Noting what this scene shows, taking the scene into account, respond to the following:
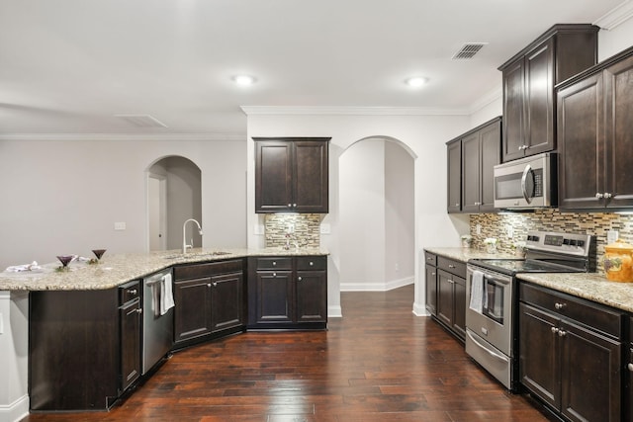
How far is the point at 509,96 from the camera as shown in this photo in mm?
3283

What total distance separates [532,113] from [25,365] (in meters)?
4.14

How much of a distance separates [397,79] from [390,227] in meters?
3.24

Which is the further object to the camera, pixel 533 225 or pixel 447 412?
pixel 533 225

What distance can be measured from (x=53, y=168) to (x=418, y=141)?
5.99 meters

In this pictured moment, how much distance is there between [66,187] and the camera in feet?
21.0

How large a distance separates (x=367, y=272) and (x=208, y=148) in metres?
3.52

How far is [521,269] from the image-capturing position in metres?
2.85

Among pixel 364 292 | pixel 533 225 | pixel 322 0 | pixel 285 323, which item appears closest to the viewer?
pixel 322 0

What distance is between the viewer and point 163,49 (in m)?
3.13

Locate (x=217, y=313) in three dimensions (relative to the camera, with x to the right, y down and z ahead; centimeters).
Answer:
(-106, 110, 400)

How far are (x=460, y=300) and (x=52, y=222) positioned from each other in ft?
21.4

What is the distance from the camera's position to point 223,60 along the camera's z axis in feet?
11.0

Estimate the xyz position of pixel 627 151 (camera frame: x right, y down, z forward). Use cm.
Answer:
(177, -34, 213)

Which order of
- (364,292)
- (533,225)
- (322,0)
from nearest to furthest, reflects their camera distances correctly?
(322,0)
(533,225)
(364,292)

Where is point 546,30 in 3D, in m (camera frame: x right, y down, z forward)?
(1.73, -1.36, 2.82)

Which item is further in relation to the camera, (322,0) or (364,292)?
(364,292)

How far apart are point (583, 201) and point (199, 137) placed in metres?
5.68

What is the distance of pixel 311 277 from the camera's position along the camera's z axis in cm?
431

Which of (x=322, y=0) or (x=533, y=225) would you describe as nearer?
(x=322, y=0)

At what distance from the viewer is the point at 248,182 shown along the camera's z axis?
479cm

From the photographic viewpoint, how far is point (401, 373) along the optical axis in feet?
10.3

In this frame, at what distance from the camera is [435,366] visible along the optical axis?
3.29m
